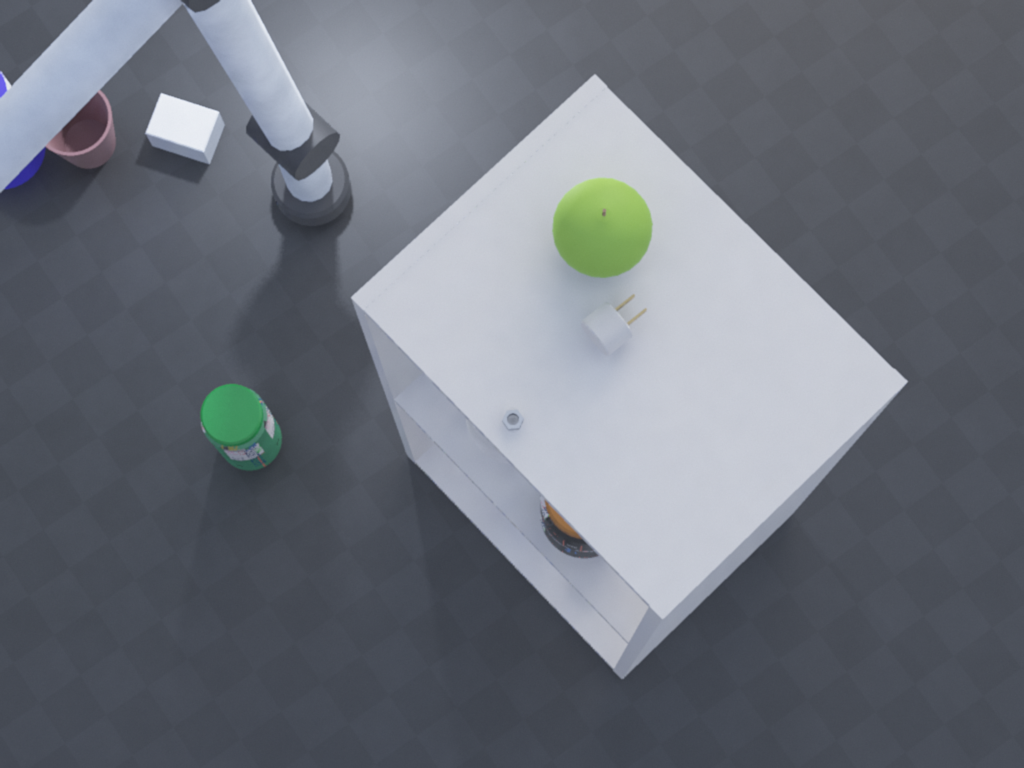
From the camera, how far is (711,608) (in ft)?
6.623

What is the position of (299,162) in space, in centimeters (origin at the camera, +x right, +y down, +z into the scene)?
(-19.6, -20.4, 190.4)

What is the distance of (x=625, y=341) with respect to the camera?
140.0 centimetres

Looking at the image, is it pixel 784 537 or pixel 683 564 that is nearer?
pixel 683 564

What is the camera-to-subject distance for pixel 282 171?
2.006m

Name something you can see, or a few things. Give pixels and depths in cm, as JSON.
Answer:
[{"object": "block", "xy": [185, 128], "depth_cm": 208.0}, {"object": "jar", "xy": [241, 427], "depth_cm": 191.6}]

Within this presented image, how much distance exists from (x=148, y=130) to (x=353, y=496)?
0.423 m

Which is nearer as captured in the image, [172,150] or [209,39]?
[209,39]

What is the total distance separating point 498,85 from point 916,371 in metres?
0.516

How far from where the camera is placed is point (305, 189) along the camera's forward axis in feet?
6.661

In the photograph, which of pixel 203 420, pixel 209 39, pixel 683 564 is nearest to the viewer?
pixel 683 564

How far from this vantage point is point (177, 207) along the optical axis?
2107mm

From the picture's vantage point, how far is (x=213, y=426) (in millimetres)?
1916

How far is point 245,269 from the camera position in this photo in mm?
2093

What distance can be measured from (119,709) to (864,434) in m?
0.779

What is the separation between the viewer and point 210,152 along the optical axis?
6.897ft

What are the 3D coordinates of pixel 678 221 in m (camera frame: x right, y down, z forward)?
(0.115, -0.113, 1.432)

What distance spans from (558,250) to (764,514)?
225 millimetres
